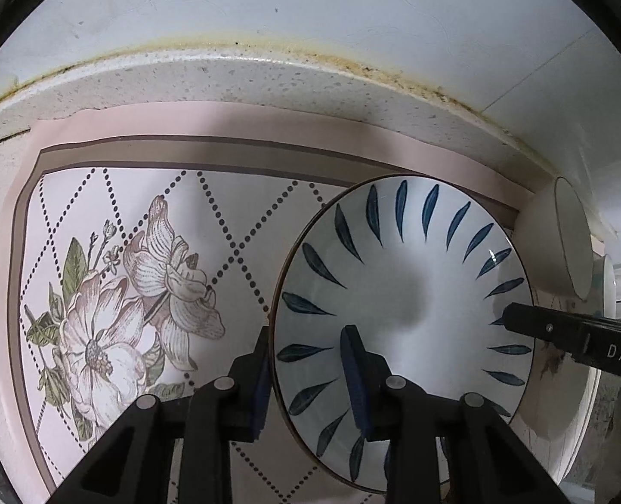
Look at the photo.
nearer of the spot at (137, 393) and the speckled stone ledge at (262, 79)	The spot at (137, 393)
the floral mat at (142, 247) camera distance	145 mm
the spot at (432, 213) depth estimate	151 mm
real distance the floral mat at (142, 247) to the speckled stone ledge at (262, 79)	136 mm
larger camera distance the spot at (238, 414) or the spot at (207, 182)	The spot at (207, 182)
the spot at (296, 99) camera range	168 mm
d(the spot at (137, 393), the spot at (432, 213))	221 mm
